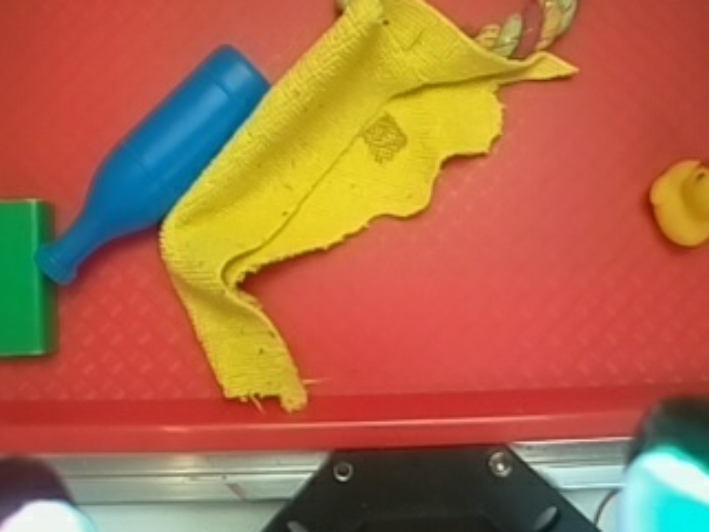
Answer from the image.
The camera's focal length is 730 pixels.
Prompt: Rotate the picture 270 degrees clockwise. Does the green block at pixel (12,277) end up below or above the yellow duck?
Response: Below

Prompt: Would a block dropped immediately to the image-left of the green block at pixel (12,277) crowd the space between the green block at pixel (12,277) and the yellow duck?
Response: No

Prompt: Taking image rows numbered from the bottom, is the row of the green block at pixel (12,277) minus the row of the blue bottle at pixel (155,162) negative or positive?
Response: Negative

